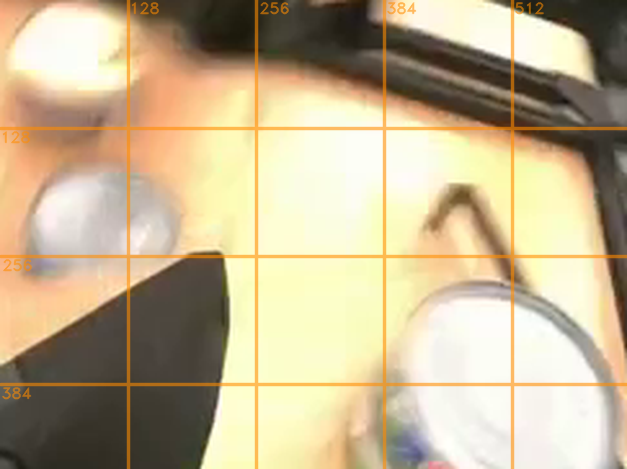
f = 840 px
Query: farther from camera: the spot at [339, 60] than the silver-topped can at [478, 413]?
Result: Yes
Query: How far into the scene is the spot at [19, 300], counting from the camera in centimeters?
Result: Approximately 32.9 centimetres
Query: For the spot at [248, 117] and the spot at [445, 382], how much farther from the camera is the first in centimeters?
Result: Approximately 35.2 centimetres
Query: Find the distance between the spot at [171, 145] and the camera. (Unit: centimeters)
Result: Approximately 59.3 centimetres
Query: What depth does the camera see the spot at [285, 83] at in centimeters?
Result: Approximately 66.6 centimetres
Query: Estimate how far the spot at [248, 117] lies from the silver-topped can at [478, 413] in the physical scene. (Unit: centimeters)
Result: Approximately 39.9 centimetres
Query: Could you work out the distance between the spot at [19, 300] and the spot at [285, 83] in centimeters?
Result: Approximately 37.7 centimetres
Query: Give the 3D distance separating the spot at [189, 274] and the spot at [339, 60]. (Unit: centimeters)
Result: Approximately 60.8 centimetres
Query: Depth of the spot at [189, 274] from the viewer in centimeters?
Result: Approximately 9.8 centimetres
